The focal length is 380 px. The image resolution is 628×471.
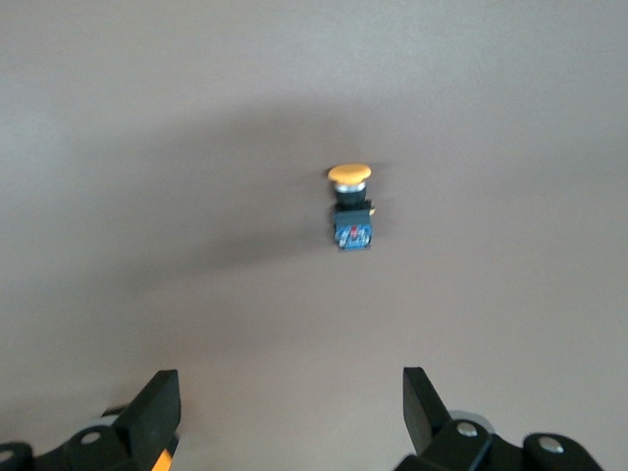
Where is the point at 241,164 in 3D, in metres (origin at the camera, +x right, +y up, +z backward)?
(-0.073, 0.071, -0.370)

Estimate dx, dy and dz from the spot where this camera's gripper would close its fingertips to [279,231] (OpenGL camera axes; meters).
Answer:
(-0.028, 0.066, -0.232)

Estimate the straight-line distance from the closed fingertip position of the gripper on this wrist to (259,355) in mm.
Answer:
306

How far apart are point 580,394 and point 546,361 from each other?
0.08m

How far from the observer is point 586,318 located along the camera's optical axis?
437mm

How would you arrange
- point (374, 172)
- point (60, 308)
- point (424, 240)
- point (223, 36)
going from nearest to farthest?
point (223, 36) → point (374, 172) → point (424, 240) → point (60, 308)

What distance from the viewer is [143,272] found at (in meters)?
0.41

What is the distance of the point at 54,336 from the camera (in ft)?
1.45

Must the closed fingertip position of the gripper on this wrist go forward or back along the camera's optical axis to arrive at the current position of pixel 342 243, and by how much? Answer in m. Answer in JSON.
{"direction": "forward", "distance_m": 0.212}

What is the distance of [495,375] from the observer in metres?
0.47

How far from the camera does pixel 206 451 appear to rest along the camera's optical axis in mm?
510

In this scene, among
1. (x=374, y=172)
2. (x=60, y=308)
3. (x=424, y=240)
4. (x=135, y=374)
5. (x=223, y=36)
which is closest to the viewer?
(x=223, y=36)

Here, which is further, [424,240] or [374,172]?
[424,240]

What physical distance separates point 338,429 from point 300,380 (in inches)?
3.74

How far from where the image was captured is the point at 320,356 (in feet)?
1.49

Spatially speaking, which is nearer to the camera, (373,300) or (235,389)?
(373,300)

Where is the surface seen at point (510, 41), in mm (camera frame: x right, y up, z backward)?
(171, 172, -331)

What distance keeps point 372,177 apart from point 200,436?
0.40m

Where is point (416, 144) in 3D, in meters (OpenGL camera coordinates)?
(0.096, 0.089, -0.364)

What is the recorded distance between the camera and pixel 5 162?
0.37m

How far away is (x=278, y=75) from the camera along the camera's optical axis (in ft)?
1.12

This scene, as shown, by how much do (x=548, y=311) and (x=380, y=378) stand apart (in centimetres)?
21.0

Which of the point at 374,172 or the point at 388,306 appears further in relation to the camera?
the point at 388,306

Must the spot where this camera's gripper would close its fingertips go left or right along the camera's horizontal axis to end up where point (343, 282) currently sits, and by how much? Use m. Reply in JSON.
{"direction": "right", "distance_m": 0.041}

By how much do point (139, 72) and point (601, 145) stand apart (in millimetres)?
440

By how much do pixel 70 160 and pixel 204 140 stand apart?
13.5 cm

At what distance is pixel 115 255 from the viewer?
15.90 inches
